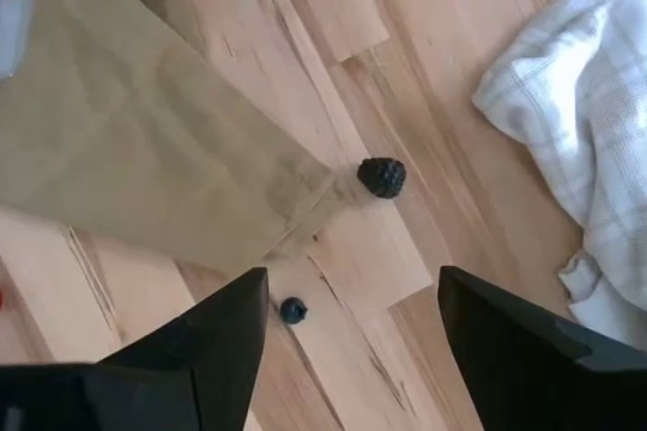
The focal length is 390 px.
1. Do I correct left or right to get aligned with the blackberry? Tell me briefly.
Right!
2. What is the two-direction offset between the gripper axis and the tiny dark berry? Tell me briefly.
27 millimeters left and 75 millimeters down.
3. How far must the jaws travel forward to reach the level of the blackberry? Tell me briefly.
113 millimeters ahead.
